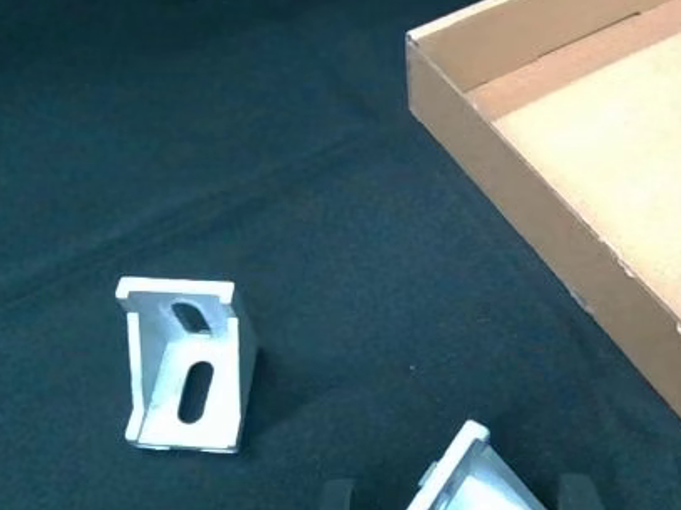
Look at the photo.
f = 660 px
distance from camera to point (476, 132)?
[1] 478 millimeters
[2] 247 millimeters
[2] 247 millimeters
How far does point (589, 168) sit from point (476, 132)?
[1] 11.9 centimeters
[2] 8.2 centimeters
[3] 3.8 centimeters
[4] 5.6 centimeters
[4] 5.6 centimeters
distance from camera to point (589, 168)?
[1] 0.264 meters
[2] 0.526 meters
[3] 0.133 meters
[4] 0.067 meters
[1] 0.264 meters
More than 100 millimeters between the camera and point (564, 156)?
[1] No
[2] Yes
[2] Yes
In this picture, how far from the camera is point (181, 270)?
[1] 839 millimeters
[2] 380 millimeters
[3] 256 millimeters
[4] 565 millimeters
[3] 256 millimeters
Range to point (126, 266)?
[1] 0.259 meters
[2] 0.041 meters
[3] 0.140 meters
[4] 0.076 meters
[1] 0.259 meters
